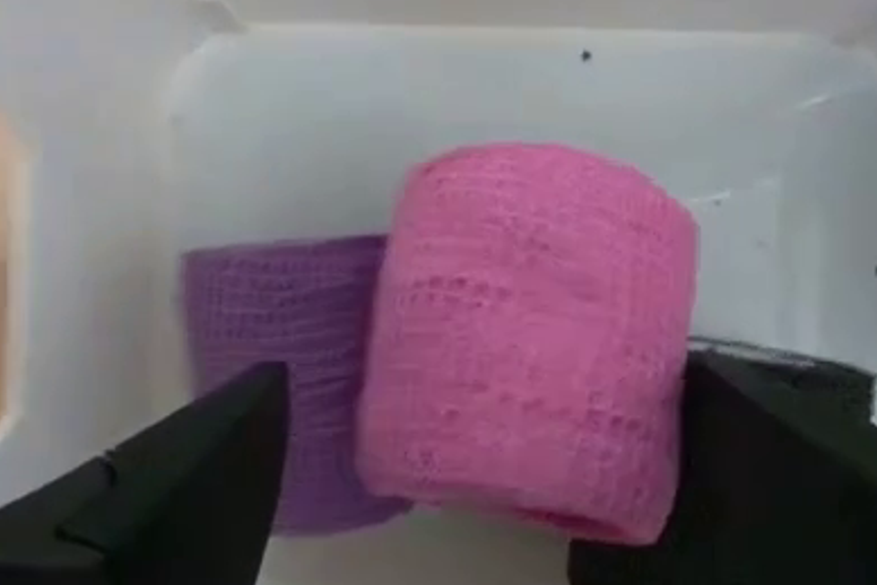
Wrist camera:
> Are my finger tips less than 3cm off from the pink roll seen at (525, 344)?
Yep
